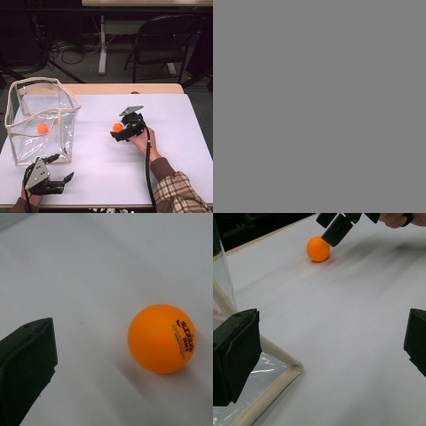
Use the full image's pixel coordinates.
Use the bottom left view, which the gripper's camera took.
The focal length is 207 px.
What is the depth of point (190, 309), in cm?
15.2
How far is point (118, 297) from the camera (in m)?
0.16
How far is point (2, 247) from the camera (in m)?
0.18
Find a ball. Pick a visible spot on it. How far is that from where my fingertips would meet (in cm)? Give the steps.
Where the fingertips would meet: at (154, 324), depth ~ 11.2 cm
Ball: at (163, 338), depth ~ 10.3 cm
Forward = object depth - fingertip depth = 10.3 - 11.2 = -0.9 cm
Right of the fingertips ~ 0.4 cm
Down from the fingertips ~ 0.7 cm
Total distance = sqrt(forward**2 + right**2 + down**2) = sqrt((-0.9)**2 + 0.4**2 + 0.7**2) = 1.2 cm
